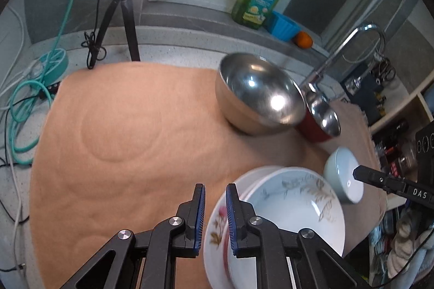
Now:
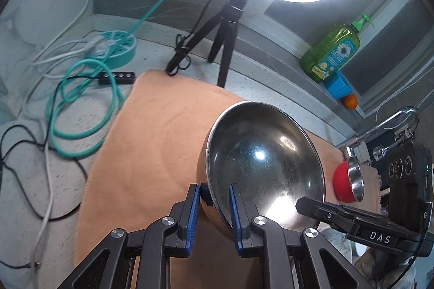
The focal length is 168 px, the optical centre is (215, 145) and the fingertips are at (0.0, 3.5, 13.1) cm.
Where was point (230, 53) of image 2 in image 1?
[133, 29]
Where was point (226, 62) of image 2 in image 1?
[132, 39]
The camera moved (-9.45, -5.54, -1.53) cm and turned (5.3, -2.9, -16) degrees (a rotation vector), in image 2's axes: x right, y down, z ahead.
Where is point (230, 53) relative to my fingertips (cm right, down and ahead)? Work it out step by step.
In image 1: (133, 29)
Lens distortion: too large to triangulate
Estimated depth ≈ 24.3 cm
Right of the camera ≈ 2.5 cm
Down from the camera ≈ -14.9 cm
Offset = (right, down, depth) - fingertips = (2.5, -14.9, 24.3) - (0.0, 3.5, 13.1) = (2.5, -18.4, 11.2) cm
Between the fingers? no
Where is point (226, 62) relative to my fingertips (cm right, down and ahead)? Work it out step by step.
In image 1: (132, 39)
Lens distortion: too large to triangulate
Estimated depth ≈ 25.3 cm
Right of the camera ≈ 1.8 cm
Down from the camera ≈ -13.6 cm
Offset = (right, down, depth) - fingertips = (1.8, -13.6, 25.3) - (0.0, 3.5, 13.1) = (1.8, -17.1, 12.2) cm
Between the fingers? no
